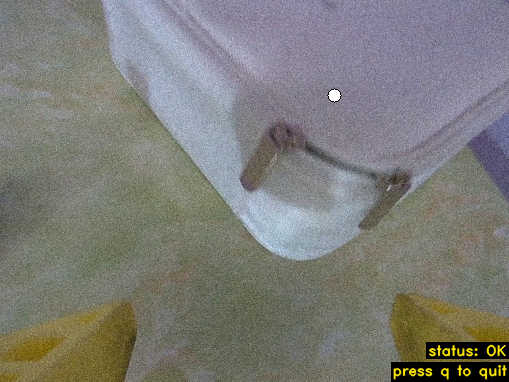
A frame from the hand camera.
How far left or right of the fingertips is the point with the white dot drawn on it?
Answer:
right by 1.3 in
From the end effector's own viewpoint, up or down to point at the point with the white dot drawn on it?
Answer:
up
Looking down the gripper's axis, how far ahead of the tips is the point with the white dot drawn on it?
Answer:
2.8 in
